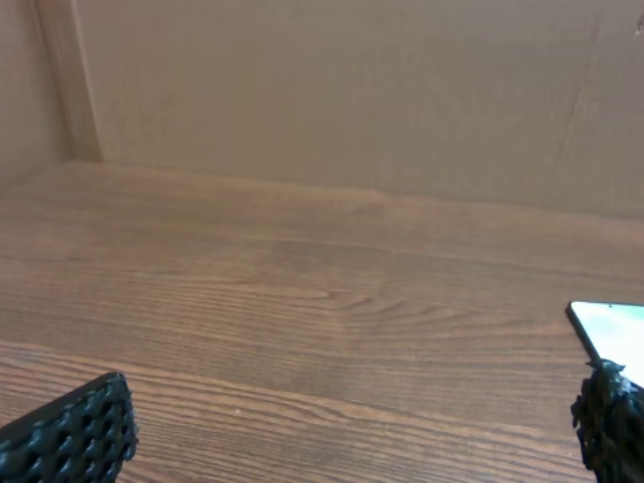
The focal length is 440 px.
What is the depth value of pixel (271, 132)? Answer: Approx. 61.1 cm
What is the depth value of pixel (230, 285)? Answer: Approx. 41.5 cm
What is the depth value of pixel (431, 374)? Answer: Approx. 31.7 cm
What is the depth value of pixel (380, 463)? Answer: Approx. 25.7 cm
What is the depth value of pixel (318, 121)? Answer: Approx. 59.1 cm
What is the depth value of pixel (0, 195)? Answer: Approx. 58.9 cm
